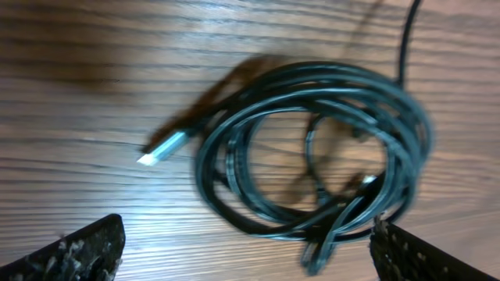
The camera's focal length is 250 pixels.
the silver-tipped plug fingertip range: 66 millimeters.
